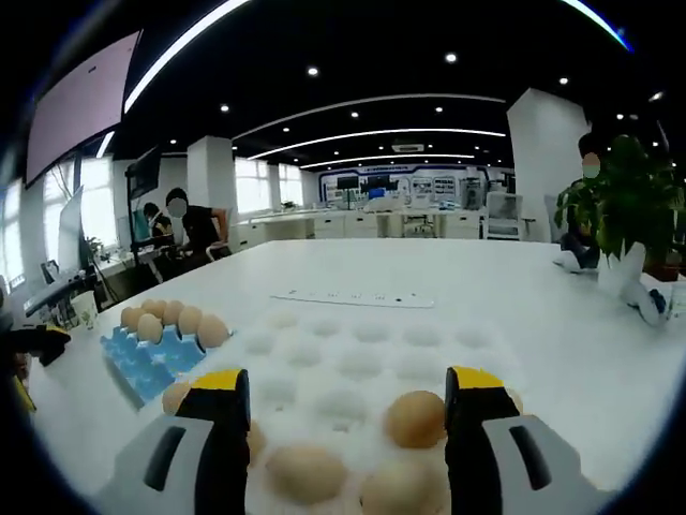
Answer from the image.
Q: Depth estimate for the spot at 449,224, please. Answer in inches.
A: around 91.3 in
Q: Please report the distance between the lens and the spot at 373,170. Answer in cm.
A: around 577.8 cm
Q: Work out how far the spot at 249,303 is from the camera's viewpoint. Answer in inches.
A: around 15.5 in
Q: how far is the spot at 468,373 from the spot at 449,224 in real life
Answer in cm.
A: around 253.6 cm
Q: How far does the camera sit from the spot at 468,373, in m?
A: around 0.090 m
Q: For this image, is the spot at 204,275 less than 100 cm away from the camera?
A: yes
